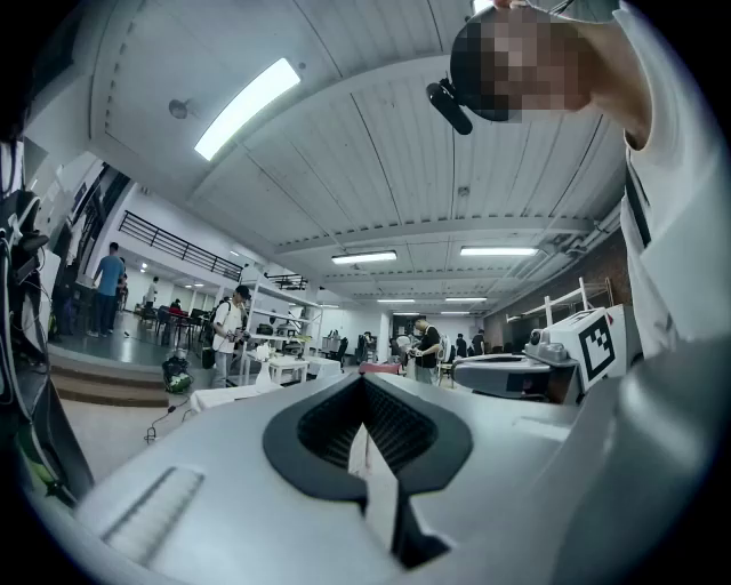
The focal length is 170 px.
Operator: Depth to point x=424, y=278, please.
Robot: Estimated at 4.17 m.
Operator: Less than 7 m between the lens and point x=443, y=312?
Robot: yes
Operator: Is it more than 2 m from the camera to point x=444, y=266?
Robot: yes
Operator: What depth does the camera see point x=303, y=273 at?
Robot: Approximately 4.49 m.
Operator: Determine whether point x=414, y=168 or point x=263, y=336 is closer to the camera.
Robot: That would be point x=414, y=168.
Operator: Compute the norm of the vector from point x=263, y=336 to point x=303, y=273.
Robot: Best guess: 2.19 m.
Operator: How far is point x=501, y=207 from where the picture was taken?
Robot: 1.83 m from the camera.
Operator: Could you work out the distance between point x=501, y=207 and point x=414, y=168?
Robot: Just about 1.39 m.
